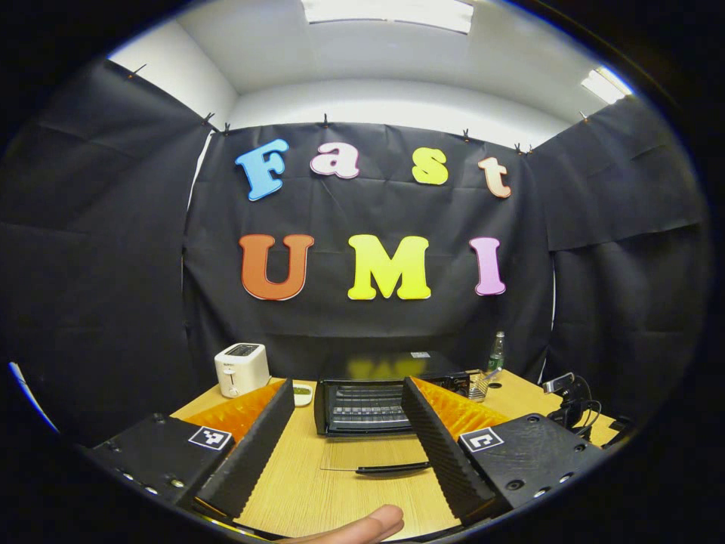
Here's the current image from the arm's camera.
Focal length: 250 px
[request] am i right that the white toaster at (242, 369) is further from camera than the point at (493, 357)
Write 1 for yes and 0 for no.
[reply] 0
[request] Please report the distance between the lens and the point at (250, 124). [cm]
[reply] 103.3 centimeters
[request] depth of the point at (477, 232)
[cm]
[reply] 97.2 centimeters
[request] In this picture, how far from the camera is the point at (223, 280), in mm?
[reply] 836 millimeters
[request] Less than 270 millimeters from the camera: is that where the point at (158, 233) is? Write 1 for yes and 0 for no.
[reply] 0
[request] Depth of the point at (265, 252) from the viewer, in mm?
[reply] 880 millimeters
